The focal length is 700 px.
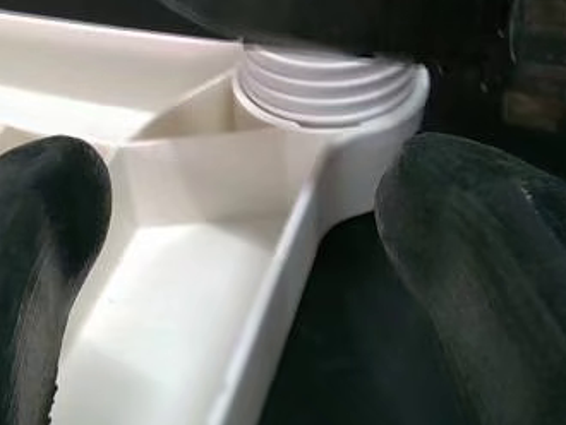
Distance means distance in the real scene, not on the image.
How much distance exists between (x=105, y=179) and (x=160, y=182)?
93mm

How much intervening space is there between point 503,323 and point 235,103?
12.4cm

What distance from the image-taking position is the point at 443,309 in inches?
3.47

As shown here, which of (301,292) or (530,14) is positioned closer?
(530,14)

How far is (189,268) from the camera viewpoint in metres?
0.190

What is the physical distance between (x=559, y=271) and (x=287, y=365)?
12.3 cm

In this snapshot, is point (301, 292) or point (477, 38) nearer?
point (477, 38)

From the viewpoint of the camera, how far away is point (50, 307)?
7.7 centimetres

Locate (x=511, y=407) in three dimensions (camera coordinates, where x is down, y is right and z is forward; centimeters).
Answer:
(1.9, 2.2, 7.4)

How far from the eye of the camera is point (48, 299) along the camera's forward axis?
2.97 inches

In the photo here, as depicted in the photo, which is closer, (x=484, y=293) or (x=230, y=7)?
(x=484, y=293)

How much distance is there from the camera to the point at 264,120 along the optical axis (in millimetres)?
182

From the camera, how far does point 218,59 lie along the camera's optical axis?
0.197 metres

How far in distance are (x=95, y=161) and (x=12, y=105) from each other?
0.138 meters

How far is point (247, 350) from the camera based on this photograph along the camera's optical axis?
0.153m

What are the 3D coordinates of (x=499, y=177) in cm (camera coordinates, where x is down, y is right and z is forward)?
(-0.4, 2.4, 8.3)

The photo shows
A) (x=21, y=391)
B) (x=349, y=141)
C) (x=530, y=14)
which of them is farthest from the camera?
(x=349, y=141)

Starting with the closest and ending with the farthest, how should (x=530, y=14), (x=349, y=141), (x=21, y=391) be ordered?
1. (x=21, y=391)
2. (x=530, y=14)
3. (x=349, y=141)

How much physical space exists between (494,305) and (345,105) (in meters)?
0.104

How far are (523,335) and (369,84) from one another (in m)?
0.107

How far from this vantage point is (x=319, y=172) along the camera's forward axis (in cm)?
17.9

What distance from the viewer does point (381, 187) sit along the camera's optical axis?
0.107m

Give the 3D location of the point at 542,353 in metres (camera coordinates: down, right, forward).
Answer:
(0.013, 0.023, 0.069)
